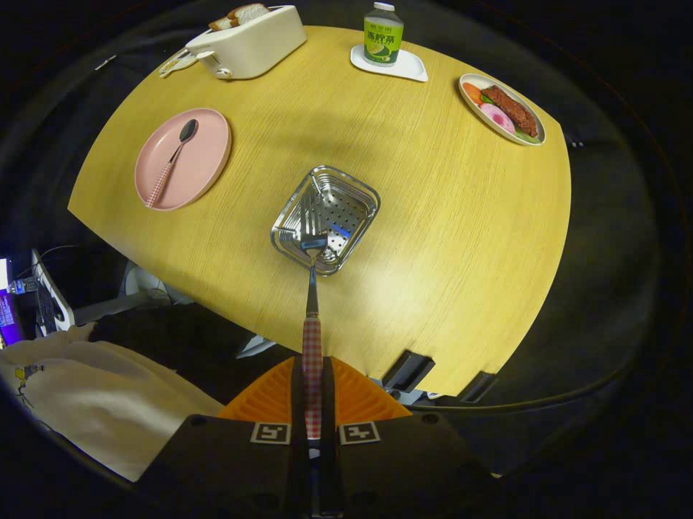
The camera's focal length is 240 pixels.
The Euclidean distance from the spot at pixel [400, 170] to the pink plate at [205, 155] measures 11.8 inches.
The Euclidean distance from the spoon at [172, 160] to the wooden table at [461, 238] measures 18.9 inches.
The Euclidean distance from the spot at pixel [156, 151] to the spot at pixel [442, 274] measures 21.2 inches.
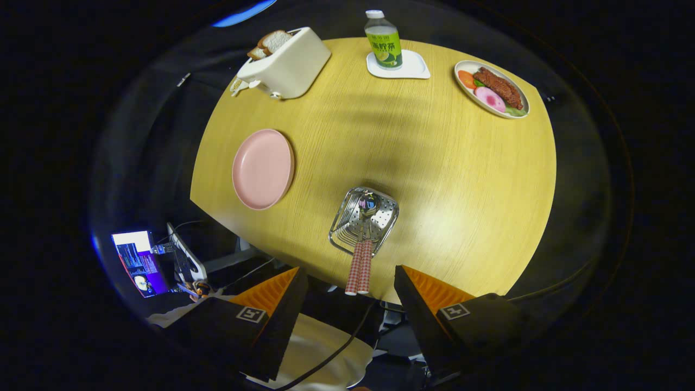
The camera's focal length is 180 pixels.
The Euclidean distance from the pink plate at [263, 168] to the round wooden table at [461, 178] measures 17.1 inches.
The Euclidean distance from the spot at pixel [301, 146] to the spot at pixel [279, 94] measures 6.7 inches.
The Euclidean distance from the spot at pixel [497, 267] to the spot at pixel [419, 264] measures 7.2 inches.
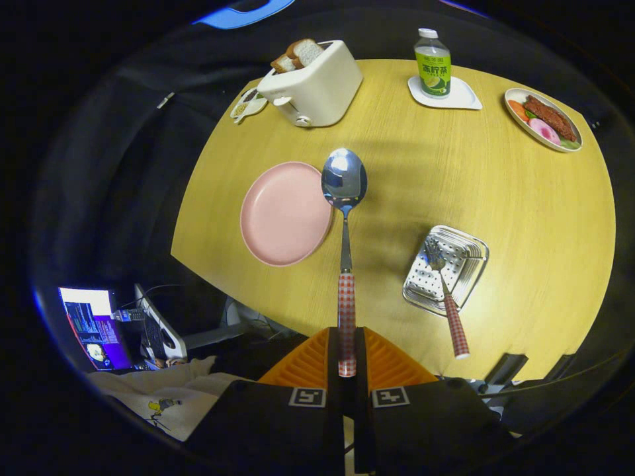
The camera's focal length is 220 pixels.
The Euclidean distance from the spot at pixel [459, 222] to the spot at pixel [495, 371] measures 11.9 inches.
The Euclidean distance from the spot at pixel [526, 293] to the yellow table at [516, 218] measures 5.4 inches.
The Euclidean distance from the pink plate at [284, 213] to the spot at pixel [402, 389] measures 15.1 inches.
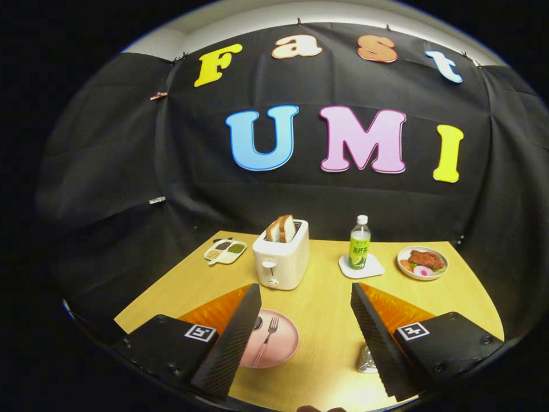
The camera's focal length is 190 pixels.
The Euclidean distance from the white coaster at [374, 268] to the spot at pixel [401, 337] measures 22.9 inches.
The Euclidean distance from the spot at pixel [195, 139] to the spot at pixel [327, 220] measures 32.7 inches.
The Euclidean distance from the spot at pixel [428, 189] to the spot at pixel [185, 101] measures 54.2 inches.
